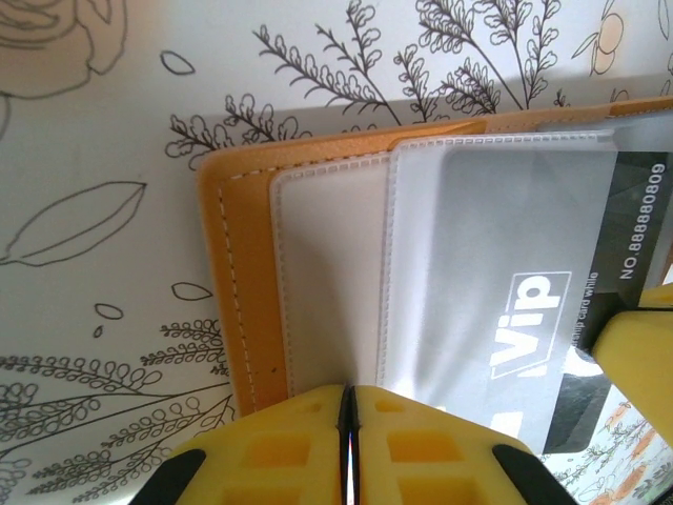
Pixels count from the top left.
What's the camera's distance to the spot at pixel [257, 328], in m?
0.079
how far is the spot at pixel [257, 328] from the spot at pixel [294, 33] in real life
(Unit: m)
0.052
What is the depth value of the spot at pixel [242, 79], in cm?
6.4
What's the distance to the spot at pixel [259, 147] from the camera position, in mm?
67
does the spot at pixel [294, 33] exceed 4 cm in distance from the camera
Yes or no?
yes
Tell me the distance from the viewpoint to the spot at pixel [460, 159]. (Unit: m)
0.080
